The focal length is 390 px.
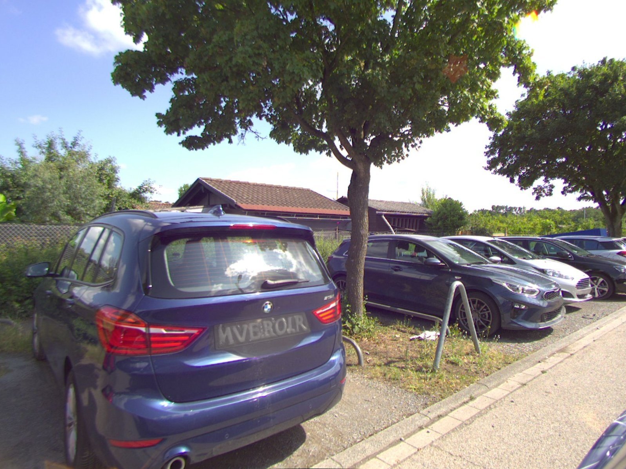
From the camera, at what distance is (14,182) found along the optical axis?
46.8ft

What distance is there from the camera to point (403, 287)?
6652 millimetres

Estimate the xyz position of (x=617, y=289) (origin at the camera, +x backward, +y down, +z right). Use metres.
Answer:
(-8.93, 1.23, 7.02)

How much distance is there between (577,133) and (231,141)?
13470 mm

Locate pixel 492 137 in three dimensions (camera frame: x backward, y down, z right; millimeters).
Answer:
(-17549, -4235, 8154)

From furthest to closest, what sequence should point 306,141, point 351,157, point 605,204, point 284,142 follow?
point 605,204, point 284,142, point 306,141, point 351,157

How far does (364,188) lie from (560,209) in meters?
46.5

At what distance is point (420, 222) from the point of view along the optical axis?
1868 centimetres

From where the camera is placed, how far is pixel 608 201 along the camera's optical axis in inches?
635

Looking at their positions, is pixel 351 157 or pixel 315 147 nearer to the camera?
pixel 351 157

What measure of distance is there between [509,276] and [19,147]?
58.1ft

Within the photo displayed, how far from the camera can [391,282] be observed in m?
6.86

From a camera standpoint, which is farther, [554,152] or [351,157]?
[554,152]

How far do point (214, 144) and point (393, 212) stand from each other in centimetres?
1203

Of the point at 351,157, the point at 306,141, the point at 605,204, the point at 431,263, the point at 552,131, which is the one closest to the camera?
the point at 351,157

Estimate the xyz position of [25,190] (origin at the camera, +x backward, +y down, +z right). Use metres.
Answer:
(-11.83, -1.29, -8.72)

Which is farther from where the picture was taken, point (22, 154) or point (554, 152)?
point (554, 152)

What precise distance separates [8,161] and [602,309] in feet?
58.8

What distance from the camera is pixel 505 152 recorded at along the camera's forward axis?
16694 mm

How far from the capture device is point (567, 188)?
63.1 feet

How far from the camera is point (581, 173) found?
51.4ft

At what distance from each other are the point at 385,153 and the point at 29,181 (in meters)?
11.8

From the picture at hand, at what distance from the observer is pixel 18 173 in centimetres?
1404
